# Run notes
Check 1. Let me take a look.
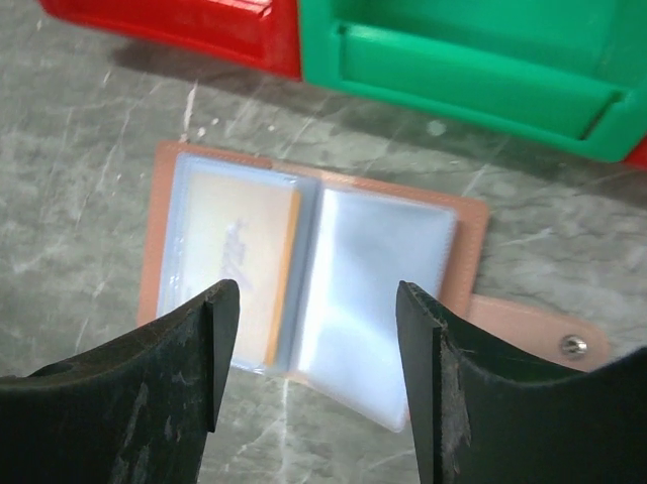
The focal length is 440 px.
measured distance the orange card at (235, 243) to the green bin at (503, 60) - 13.4 centimeters.
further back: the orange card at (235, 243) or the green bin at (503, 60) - The orange card.
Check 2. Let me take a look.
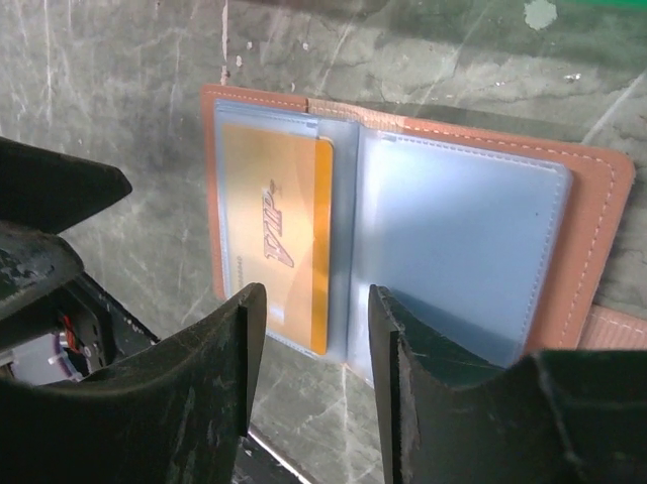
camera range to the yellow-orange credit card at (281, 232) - 16.8 centimeters.
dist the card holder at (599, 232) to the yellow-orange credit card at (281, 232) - 10.5 centimeters.
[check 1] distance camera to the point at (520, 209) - 18.9 centimeters.
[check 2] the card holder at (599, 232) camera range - 10.5 centimeters.
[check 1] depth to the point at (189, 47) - 17.9 centimeters.
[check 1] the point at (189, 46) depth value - 17.9 centimeters.
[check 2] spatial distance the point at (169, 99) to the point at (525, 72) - 16.4 centimeters.
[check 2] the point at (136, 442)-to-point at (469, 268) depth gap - 7.0 centimeters.
